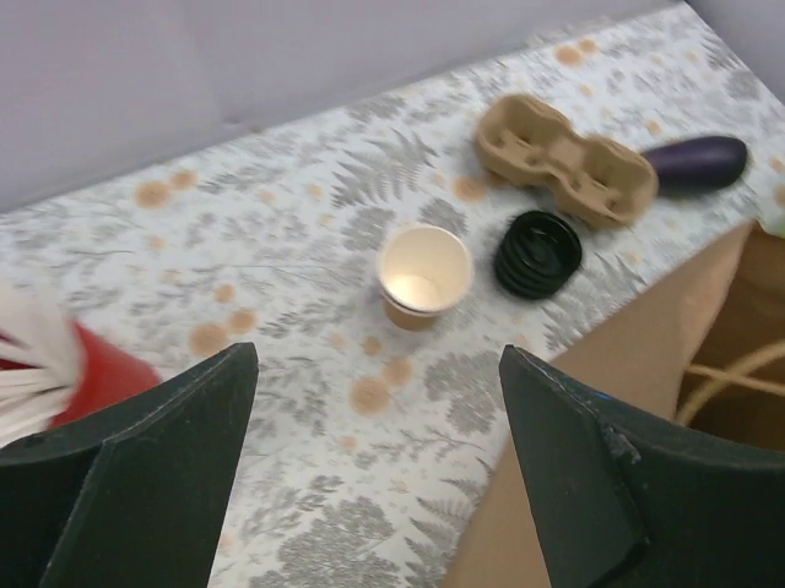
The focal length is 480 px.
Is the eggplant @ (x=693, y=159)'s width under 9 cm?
yes

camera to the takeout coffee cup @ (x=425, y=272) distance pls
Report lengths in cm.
49.5 cm, roughly.

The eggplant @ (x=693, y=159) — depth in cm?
It's 56.4 cm away.

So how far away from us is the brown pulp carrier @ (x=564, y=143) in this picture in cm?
56.8 cm or so.

